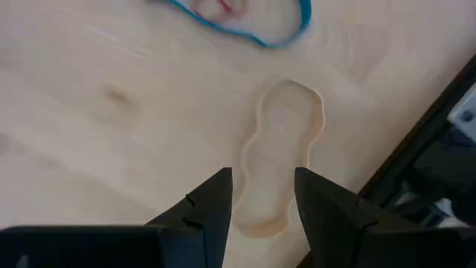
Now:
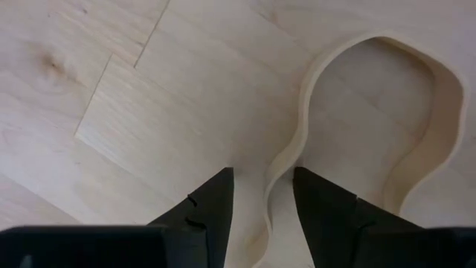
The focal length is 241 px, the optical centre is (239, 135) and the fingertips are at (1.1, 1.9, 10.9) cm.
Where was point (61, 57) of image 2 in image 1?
[124, 92]
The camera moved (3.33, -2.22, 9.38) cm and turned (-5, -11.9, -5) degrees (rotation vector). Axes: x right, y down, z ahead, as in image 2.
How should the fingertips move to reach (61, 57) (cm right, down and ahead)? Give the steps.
Match in image 1: (124, 92)
Lens distortion: small
With the camera's turn undone = (124, 92) rotated by (5, 11.9, 5) degrees = (184, 66)
Shift in x = 184 - 61 = 123 px
Pixels from centre = 184 - 239 = -55 px
Depth = (focal length * move right - pixels from centre * move ahead) / shift = (241 * 3.33 - (-55) * 9.38) / 123 = (802.53 - (-515.9)) / 123 = 1318.43 / 123 = 10.7 cm
Right of the camera = (x - centre x) * depth / focal length = (61 - 239) * 10.7 / 241 = -7.9 cm
Down from the camera = (y - centre y) * depth / focal length = (57 - 135) * 10.7 / 241 = -3.5 cm
Offset = (right, down, depth) - fingertips = (-7.9, -3.5, 10.7) - (1.1, 1.9, 10.9) = (-9.0, -5.4, -0.2) cm
Between the fingers? no
